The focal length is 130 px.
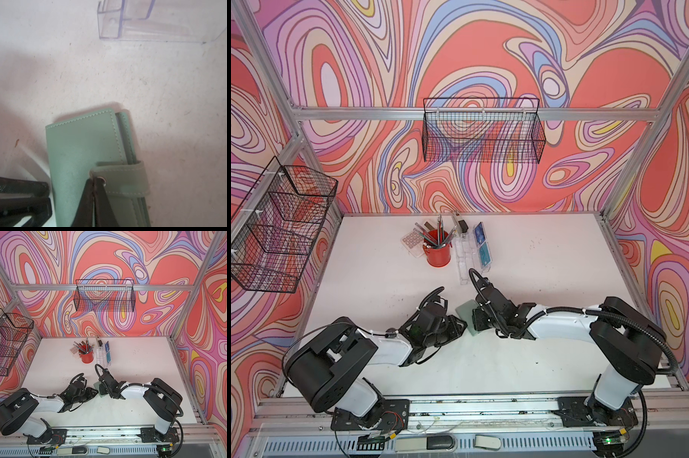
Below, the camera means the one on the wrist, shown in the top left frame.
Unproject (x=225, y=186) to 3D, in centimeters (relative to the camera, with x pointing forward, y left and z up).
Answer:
(10.6, -7.8, -4.9)

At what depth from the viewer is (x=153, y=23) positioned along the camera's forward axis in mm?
131

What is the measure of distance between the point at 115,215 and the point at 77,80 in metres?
0.117

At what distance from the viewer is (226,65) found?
11.8cm

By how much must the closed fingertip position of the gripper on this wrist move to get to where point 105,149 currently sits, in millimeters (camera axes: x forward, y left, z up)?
(10, -10, 23)

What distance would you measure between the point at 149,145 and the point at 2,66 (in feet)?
0.667

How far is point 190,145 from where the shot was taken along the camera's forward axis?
0.369 ft

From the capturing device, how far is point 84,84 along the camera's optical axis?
0.131 metres

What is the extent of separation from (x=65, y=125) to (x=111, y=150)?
0.046 m

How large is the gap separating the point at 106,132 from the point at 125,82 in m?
0.050

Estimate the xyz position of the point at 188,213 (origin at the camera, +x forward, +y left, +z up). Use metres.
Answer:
(0.106, -0.054, -0.070)

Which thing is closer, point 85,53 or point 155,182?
point 155,182

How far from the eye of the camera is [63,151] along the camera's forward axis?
10.7 cm

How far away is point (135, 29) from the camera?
0.435 ft

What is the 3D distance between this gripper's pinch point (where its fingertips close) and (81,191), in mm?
16

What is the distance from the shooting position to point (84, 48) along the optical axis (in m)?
0.137

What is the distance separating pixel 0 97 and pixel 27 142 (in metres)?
0.072

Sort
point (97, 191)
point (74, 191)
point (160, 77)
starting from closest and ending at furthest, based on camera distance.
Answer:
point (97, 191) → point (74, 191) → point (160, 77)

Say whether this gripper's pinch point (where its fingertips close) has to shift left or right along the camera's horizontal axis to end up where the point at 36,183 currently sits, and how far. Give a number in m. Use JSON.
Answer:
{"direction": "left", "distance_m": 0.057}

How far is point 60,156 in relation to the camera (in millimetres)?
106

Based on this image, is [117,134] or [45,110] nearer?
[117,134]

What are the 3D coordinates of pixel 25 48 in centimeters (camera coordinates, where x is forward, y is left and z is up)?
(14.9, 11.6, 8.1)

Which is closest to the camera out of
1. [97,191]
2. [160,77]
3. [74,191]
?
[97,191]

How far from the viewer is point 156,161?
11.3cm

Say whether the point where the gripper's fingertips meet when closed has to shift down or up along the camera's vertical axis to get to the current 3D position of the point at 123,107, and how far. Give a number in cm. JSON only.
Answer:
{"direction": "up", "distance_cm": 5.5}

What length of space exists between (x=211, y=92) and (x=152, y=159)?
0.228 ft

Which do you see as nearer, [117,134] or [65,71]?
[117,134]
